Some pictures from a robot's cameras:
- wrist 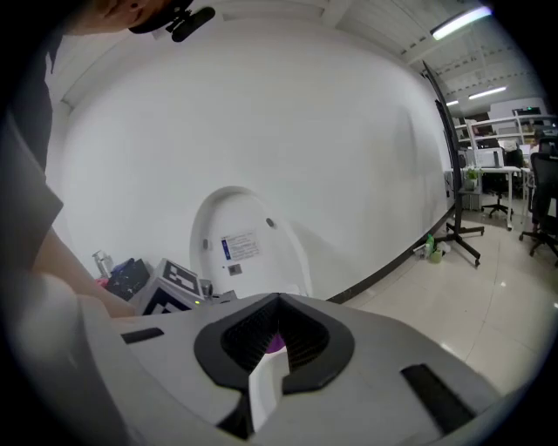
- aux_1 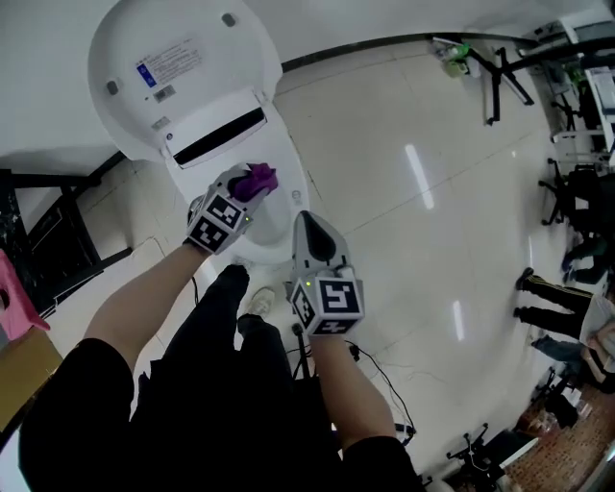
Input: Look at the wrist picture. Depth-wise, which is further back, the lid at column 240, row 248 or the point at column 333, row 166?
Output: point at column 333, row 166
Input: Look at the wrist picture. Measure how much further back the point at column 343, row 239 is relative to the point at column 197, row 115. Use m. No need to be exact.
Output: 0.33
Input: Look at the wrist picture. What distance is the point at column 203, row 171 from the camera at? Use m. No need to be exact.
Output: 0.53
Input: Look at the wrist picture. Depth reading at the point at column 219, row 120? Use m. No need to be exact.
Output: 0.51
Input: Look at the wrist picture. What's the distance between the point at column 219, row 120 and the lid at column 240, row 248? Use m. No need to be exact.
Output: 0.62
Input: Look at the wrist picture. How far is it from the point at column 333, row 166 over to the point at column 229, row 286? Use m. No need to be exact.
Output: 0.82
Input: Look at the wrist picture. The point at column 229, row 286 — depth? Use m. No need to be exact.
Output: 0.49
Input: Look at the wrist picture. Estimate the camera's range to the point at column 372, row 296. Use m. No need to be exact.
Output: 0.89
